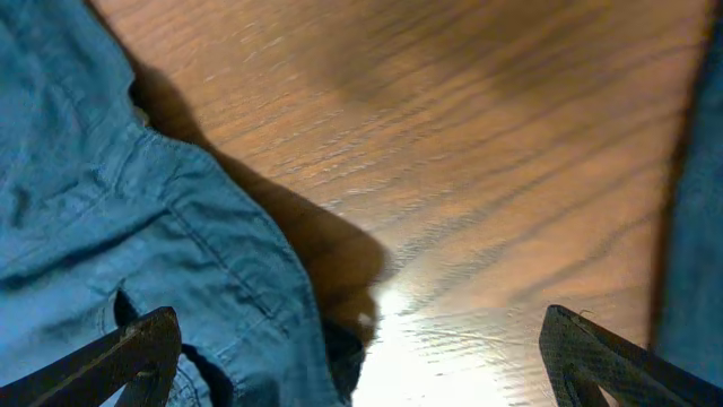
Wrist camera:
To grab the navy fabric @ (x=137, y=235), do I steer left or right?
It's left for the navy fabric @ (x=137, y=235).

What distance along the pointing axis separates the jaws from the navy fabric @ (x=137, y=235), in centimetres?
It's 9.9 centimetres.

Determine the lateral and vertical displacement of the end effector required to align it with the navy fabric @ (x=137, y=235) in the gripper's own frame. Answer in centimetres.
Shift 12.0 centimetres left and 2.8 centimetres down.

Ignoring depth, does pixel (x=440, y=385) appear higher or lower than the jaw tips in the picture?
Pixel (x=440, y=385) is lower in the picture.

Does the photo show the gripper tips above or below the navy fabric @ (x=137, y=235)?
In the photo, the gripper tips are below the navy fabric @ (x=137, y=235).

